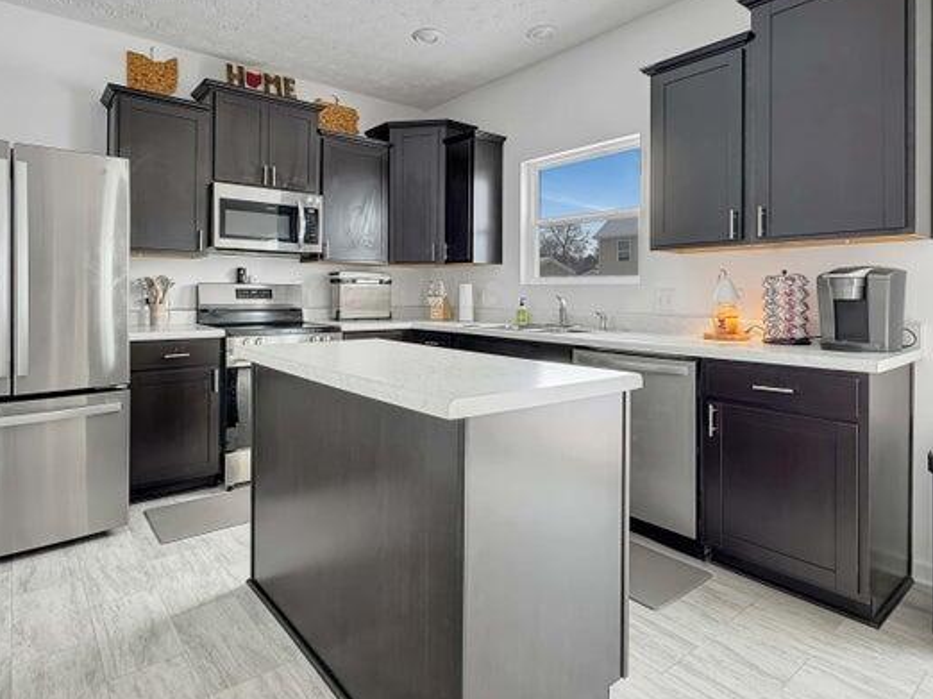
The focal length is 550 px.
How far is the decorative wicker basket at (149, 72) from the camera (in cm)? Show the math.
Edges: (125, 72), (179, 72)
Actual size ~ 34.9 cm
Apparent size = 179 - 125 = 54 px
Distance from the camera = focal length * actual size / apparent size = 550 * 34.9 / 54 = 355.5 cm
